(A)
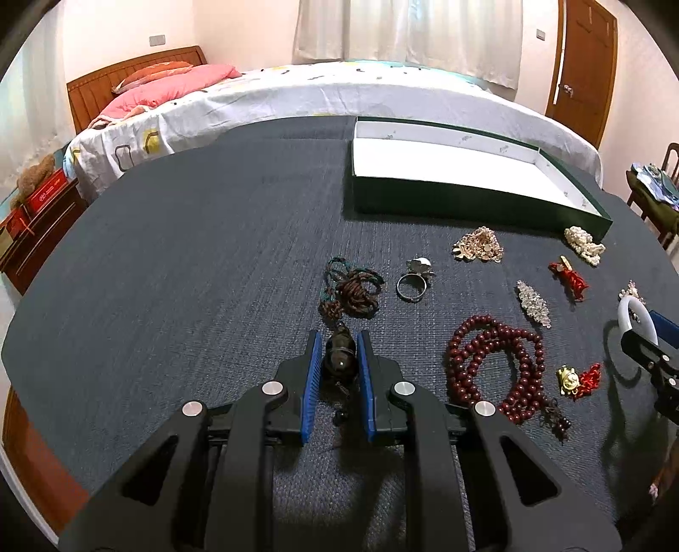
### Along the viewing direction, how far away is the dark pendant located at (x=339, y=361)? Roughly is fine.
about 104 millimeters

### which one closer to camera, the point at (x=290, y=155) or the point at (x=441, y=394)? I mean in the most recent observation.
the point at (x=441, y=394)

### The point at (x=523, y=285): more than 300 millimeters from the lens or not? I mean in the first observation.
no

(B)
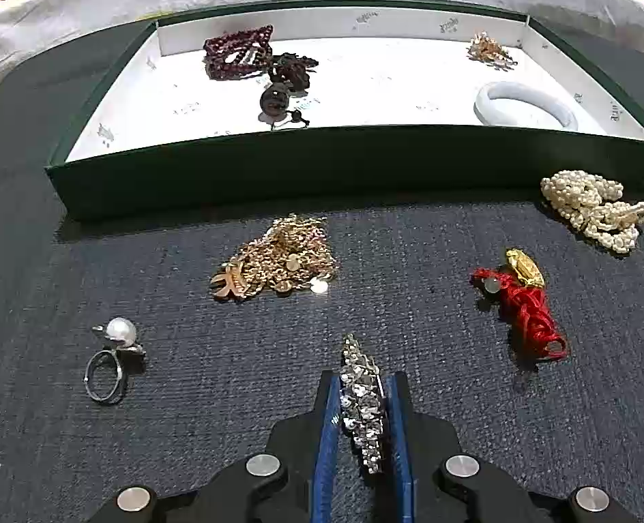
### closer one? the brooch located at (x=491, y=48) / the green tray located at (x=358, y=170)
the green tray

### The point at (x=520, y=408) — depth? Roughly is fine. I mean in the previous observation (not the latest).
about 101 millimeters

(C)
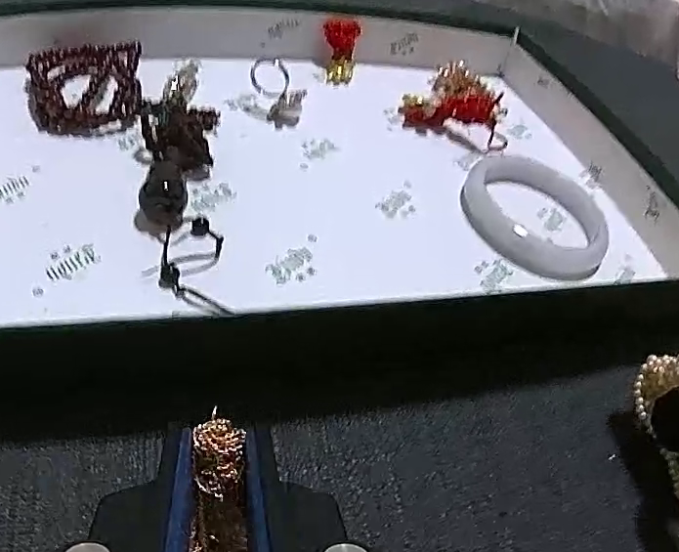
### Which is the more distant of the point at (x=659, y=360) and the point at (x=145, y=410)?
the point at (x=659, y=360)

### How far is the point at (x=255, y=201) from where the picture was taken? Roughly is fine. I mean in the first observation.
about 235 millimeters

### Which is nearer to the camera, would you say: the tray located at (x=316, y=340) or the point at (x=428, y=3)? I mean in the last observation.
the tray located at (x=316, y=340)

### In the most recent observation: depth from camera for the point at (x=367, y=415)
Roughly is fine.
about 165 millimeters

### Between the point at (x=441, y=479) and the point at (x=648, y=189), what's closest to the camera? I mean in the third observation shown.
the point at (x=441, y=479)

